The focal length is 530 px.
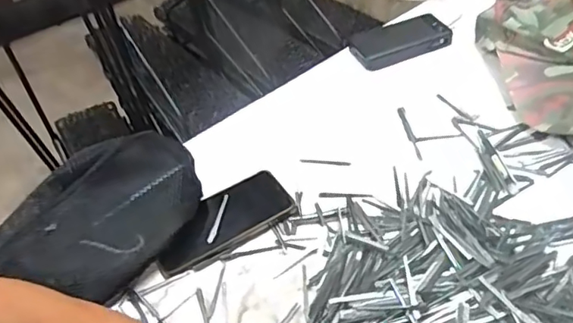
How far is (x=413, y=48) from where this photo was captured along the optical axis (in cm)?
84.0

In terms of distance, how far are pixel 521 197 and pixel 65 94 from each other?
171.8 centimetres

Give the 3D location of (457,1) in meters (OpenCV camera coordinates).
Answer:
(0.309, -0.286, 0.935)

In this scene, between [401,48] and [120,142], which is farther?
[401,48]

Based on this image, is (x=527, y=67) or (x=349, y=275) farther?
(x=527, y=67)

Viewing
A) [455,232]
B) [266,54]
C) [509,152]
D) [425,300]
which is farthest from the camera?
[266,54]

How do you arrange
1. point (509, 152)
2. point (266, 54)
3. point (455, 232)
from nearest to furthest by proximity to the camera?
point (455, 232) → point (509, 152) → point (266, 54)

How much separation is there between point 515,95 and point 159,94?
2.308ft

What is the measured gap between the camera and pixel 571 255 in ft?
1.78

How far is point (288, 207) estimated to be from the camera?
625 mm

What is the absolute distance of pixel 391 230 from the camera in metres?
0.59

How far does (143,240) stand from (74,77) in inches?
58.60

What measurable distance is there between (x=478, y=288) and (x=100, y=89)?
1.67 m

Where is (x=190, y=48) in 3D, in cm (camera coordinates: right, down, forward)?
(-22.0, -26.3, 126.3)

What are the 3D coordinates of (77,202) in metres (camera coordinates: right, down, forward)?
(-0.218, 0.043, 0.576)

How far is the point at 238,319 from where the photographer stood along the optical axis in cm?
53.1

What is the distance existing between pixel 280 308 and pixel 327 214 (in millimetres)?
130

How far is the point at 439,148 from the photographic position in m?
0.69

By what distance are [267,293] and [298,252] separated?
5.9 centimetres

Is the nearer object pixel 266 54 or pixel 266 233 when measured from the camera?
pixel 266 233

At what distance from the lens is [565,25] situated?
75.2 centimetres

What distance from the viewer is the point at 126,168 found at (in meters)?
0.60

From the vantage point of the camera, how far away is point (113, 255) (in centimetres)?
57.6
